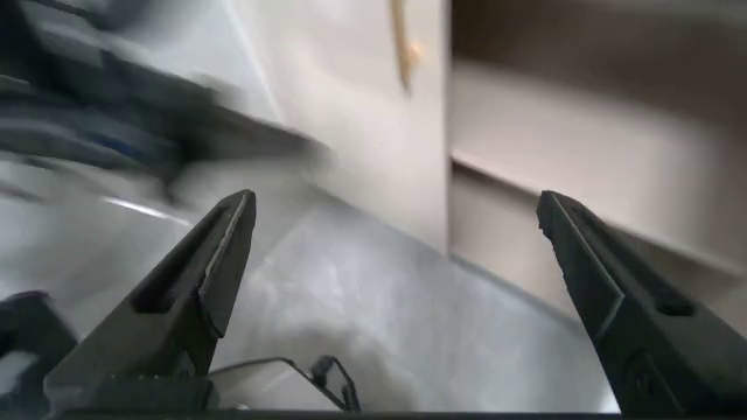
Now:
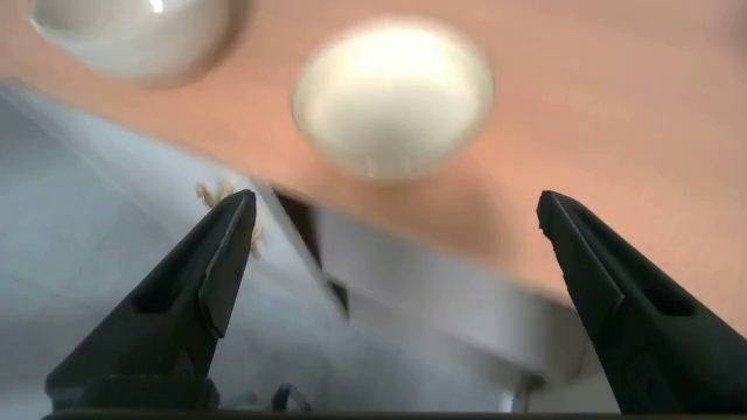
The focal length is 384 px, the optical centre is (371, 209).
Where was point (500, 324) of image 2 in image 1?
[665, 217]
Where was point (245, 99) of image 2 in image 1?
out of view
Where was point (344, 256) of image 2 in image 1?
[488, 146]
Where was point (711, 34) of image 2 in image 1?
out of view
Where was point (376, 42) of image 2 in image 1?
out of view
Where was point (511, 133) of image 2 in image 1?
out of view
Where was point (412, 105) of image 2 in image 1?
out of view
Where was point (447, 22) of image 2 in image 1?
out of view
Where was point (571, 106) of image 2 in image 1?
out of view
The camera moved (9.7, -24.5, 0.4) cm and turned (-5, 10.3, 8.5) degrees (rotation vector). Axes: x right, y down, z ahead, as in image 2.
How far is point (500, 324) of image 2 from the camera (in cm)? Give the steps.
Match in image 1: (665, 217)
Lens distortion: small
Corrected for the turn = (665, 217) rotated by (5, -10.3, -8.5) degrees = (565, 150)
Parallax in y = 150 - 324 = -174 px
Pixels from centre = 150 - 209 = -59 px
Depth = (focal length * move down - pixels from centre * move ahead) / parallax = (384 * (-24.5) - (-59) * 0.4) / (-174) = (-9408 - (-23.6)) / (-174) = -9384.4 / (-174) = 53.9 cm
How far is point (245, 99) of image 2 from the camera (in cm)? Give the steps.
Match in image 1: out of view, so can't triangulate
Depth ≈ 27.4 cm
